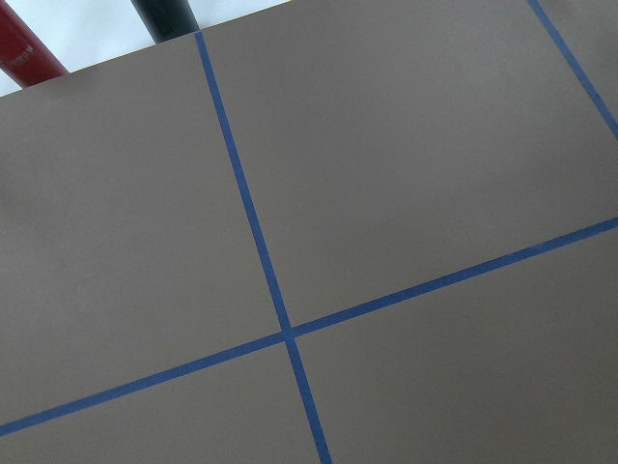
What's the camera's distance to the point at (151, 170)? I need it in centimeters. 51.8
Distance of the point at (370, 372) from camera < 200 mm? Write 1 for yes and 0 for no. 0
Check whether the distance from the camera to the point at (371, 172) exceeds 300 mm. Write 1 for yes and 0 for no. 1
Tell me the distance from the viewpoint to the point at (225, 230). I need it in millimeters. 487
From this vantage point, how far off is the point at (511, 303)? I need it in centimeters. 43.7
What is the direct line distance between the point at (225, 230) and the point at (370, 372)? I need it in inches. 8.3
